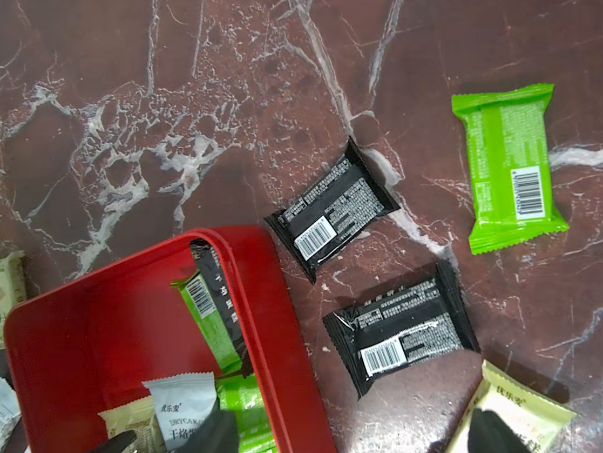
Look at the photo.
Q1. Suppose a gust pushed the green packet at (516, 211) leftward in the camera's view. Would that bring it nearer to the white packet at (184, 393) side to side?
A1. Yes

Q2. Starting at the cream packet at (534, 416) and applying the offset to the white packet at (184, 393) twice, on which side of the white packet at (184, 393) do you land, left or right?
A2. Left

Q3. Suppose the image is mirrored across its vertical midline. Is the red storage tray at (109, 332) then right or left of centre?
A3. Right

